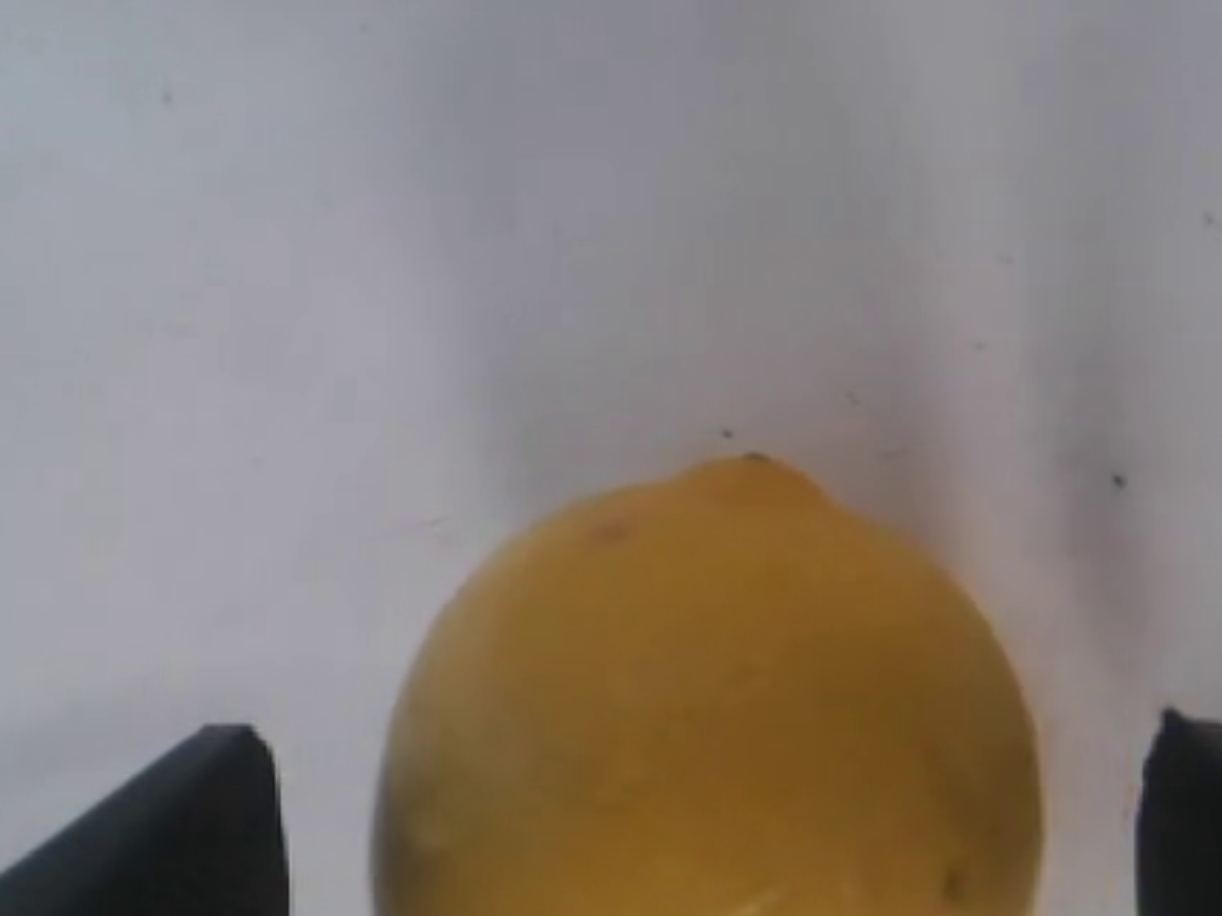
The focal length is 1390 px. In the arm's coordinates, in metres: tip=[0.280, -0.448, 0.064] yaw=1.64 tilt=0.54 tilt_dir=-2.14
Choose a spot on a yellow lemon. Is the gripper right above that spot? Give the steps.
Yellow lemon: pixel (715, 826)
Spot straight below the gripper: (711, 823)
Gap right in the image ≈ 0.012 m
Gap up in the image ≈ 0.008 m
Image right, in the arm's axes = (cos(yaw), sin(yaw)) = (cos(1.64), sin(1.64)) = (-0.069, 0.998)
Image up, in the arm's axes = (-sin(yaw), cos(yaw)) = (-0.998, -0.069)
Move = gap right · image right + gap up · image up = 0.012 · (-0.069, 0.998) + 0.008 · (-0.998, -0.069) = (-0.009, 0.011) m
Target = tip + move = (0.280, -0.448) + (-0.009, 0.011) = (0.271, -0.437) m
Distance to move = √((-0.009)² + 0.011²) = 0.014 m
Lined up (within 0.02 m)? 0.014 < 0.02, so yes
